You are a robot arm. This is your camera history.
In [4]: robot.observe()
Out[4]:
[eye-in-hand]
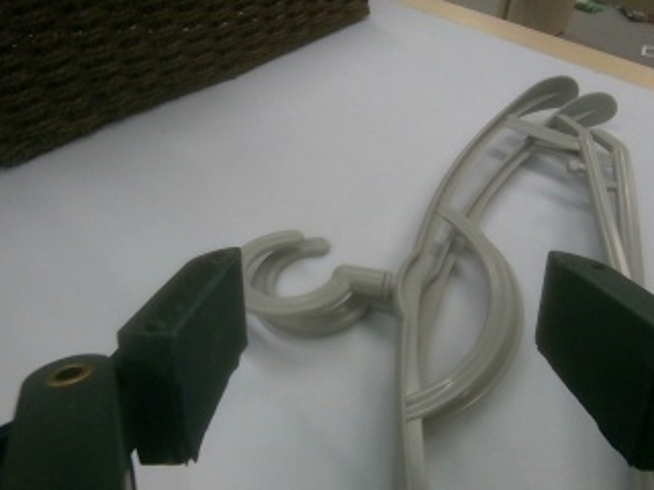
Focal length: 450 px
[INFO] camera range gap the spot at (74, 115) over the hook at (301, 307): 120 millimetres
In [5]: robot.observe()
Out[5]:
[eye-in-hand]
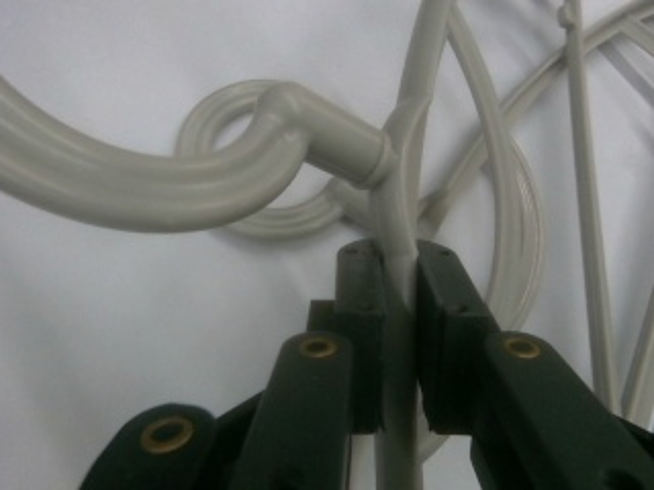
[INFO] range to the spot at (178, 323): 142 millimetres
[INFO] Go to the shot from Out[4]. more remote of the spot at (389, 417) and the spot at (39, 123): The spot at (39, 123)
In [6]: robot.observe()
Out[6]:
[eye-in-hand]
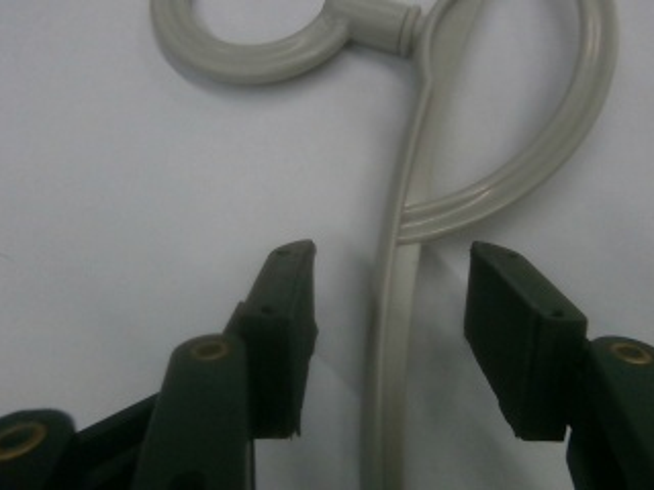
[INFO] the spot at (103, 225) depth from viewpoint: 122 millimetres
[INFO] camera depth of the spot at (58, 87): 134 millimetres
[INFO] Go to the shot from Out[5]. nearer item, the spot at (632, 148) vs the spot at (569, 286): The spot at (569, 286)
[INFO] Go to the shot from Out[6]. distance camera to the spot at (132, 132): 130 millimetres
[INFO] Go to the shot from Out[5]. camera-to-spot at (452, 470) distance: 139 millimetres
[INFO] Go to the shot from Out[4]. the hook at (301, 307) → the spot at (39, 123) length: 242 millimetres
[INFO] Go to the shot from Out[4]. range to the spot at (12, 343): 221 millimetres
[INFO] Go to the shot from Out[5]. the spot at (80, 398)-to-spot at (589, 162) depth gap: 61 millimetres
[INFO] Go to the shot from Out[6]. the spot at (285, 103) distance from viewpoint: 130 millimetres
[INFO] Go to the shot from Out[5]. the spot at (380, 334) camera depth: 73 millimetres
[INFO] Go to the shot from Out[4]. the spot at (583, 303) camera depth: 83 millimetres
